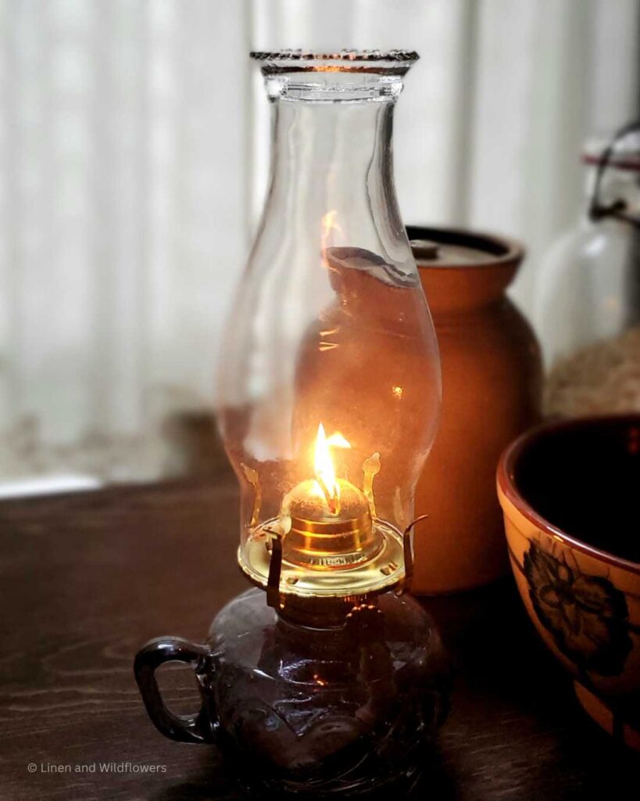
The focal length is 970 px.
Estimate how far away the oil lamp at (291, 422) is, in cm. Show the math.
Endpoints: (291, 51), (291, 793)
Real size ~ 29.6 cm
Apparent size = 793 - 51 = 742 px
Distance = focal length * real size / apparent size = 970 * 29.6 / 742 = 38.7 cm
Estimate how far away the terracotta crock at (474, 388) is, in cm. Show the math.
Endpoints: (471, 231), (478, 587)
Real size ~ 17.8 cm
Apparent size = sqrt((478 - 471)**2 + (587 - 231)**2) = 356 px
Distance = focal length * real size / apparent size = 970 * 17.8 / 356 = 48.5 cm
